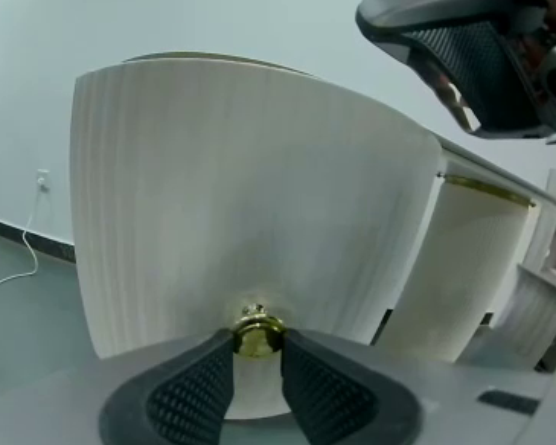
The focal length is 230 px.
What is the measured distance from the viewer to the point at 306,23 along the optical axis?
0.722 meters

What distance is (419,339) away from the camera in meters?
0.671

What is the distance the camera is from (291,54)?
29.79 inches

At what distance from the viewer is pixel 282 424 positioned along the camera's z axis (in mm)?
624

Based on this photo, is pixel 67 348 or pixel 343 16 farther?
pixel 343 16

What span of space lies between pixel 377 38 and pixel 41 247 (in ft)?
5.374

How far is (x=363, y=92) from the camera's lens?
2.648 ft

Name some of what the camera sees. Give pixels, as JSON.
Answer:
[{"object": "small brass knob", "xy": [258, 331]}]

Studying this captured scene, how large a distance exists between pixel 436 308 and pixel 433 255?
6.59 inches

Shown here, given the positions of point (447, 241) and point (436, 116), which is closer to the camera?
point (447, 241)

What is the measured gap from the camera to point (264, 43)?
0.740 metres

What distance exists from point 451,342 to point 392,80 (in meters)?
0.979

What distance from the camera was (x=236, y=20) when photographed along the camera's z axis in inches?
27.80

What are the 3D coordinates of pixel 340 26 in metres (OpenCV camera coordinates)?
(0.261, -0.764, 0.729)

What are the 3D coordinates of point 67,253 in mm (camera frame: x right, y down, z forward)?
(-1119, 177, 942)

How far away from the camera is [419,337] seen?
0.672 m

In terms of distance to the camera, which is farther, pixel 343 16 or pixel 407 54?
pixel 343 16

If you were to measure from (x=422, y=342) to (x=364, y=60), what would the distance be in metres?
1.045
